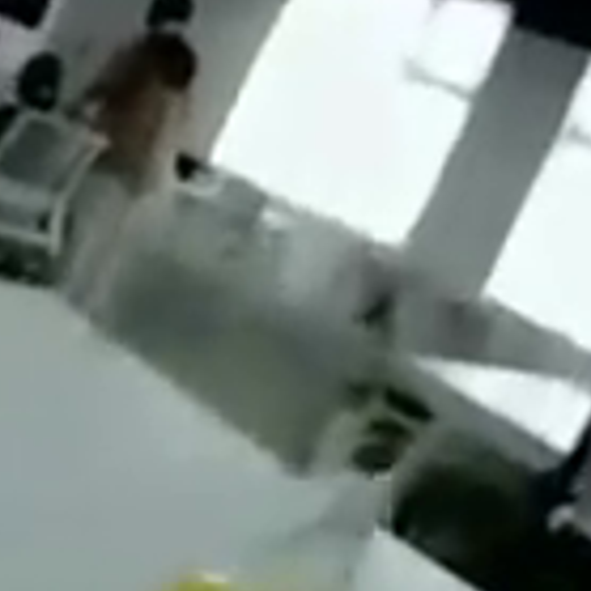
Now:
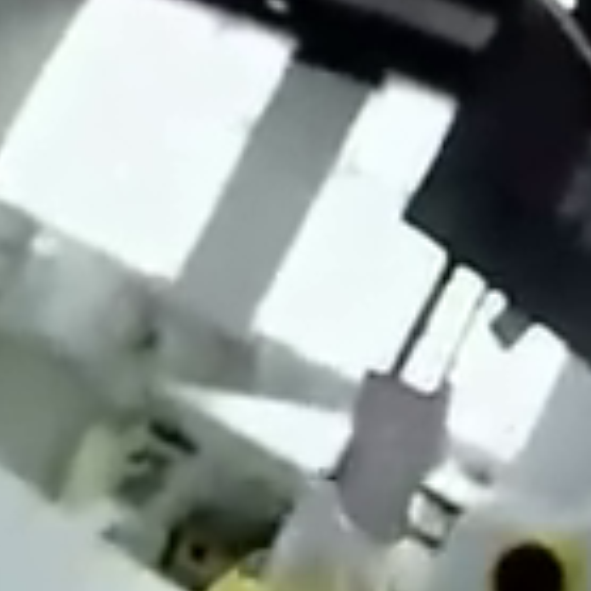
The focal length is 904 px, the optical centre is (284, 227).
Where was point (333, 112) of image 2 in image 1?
[555, 78]
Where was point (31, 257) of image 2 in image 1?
[262, 230]
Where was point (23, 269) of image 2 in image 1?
[255, 243]
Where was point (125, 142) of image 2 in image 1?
[350, 114]
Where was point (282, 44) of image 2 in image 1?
[500, 11]
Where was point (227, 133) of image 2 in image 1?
[451, 101]
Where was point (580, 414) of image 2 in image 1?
out of view
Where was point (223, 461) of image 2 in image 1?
[459, 429]
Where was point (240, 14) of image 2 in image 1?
out of view
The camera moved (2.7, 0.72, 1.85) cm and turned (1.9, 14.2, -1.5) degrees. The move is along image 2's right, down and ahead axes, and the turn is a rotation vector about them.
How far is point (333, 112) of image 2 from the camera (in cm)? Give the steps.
In image 1: (555, 78)
Lens distortion: too large to triangulate
Estimated depth ~ 529.5 cm
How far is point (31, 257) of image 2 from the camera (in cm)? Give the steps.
In image 1: (262, 230)
Lens distortion: too large to triangulate
Estimated depth ~ 433.6 cm
